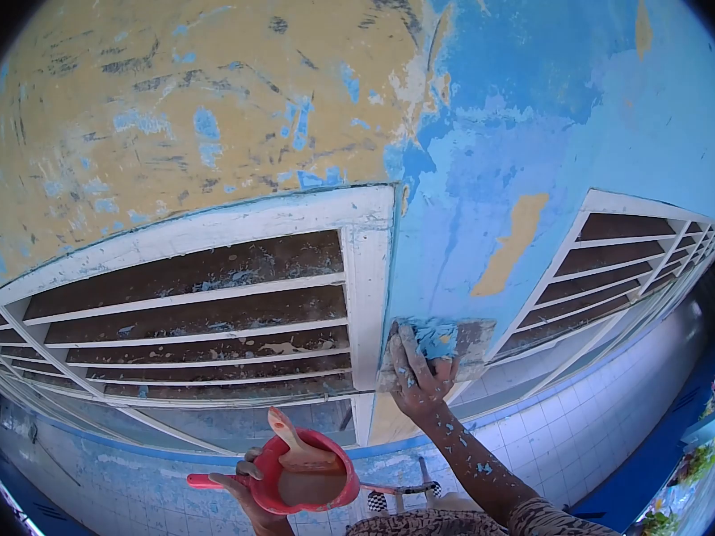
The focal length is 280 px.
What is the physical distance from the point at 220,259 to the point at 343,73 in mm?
260

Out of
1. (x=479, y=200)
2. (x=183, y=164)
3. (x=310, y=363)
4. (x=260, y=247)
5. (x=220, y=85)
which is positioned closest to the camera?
(x=220, y=85)

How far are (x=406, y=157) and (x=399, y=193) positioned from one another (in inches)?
1.31

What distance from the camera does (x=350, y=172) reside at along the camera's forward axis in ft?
0.619

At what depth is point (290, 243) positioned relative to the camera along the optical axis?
33.1 cm

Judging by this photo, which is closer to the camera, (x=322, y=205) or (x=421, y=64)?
(x=421, y=64)

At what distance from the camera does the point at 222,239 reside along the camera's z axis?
0.210 m

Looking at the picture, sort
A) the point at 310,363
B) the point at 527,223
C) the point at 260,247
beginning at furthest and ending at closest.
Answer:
the point at 310,363 > the point at 260,247 > the point at 527,223

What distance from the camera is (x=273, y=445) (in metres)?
0.345

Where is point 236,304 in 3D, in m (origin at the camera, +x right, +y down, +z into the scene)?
(-0.176, 0.051, 0.371)

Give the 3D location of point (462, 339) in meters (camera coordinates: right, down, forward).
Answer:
(0.157, 0.107, 0.381)

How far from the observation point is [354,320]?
33.7 cm

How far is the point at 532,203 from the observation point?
0.234m

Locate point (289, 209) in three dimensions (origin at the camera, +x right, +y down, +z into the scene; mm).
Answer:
(-52, -45, 204)

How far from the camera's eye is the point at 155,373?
1.420 feet

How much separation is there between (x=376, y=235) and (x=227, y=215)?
0.413 ft

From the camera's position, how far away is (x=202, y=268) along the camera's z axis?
0.991ft

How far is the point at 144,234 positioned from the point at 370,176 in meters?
0.197

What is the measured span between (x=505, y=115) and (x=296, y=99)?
152mm

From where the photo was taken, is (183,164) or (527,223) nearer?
(183,164)

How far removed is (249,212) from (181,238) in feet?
0.229

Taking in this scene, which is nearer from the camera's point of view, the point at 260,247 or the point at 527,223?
the point at 527,223

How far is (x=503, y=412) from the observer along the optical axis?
7.471 ft
